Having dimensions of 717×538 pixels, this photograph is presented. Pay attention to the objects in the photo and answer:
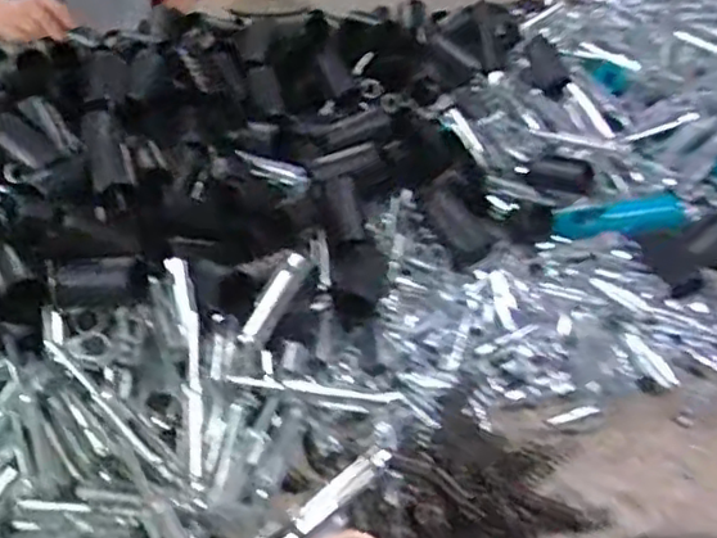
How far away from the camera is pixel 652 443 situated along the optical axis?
0.57 m

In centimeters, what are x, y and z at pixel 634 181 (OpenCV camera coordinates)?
(29.6, -9.4, 86.3)

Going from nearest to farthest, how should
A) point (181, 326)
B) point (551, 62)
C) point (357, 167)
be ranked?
1. point (181, 326)
2. point (357, 167)
3. point (551, 62)

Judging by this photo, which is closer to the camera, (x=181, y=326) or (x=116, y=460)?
(x=116, y=460)

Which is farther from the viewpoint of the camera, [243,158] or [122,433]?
[243,158]

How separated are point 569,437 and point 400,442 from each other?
12.8 centimetres

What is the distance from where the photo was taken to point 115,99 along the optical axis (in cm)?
73.6

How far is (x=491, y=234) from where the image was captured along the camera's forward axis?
719mm

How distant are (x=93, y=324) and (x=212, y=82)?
0.32 m

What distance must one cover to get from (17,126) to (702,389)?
60.0cm

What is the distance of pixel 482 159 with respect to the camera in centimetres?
82.2

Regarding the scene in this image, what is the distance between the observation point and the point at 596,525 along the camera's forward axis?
506 mm

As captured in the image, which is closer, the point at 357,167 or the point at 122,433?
the point at 122,433

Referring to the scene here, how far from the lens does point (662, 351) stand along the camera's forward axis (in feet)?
2.12

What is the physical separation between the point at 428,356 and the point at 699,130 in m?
0.44

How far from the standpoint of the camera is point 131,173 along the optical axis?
0.63 m

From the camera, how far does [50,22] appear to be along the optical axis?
1.18 m

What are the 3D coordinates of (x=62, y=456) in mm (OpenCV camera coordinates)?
(-192, 122, 508)

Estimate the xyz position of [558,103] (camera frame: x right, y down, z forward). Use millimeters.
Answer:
(226, -187, 908)

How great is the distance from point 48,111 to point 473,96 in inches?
17.64

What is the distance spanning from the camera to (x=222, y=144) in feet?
2.50

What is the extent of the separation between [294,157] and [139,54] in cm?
18.4

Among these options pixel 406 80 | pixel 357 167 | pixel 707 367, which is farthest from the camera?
pixel 406 80
